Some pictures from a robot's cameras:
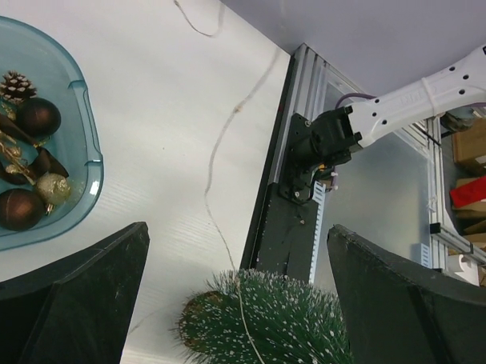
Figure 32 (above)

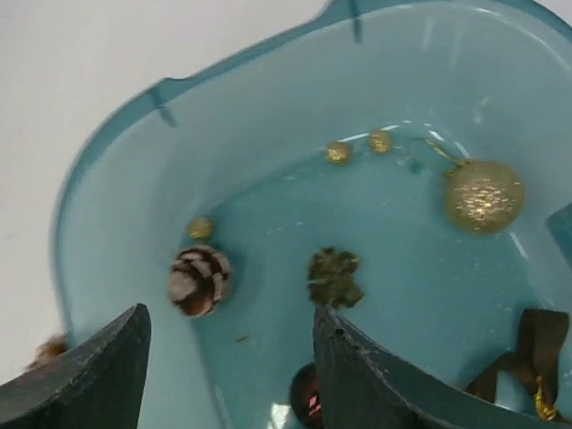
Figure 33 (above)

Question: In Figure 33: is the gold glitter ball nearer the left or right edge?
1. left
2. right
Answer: 2.

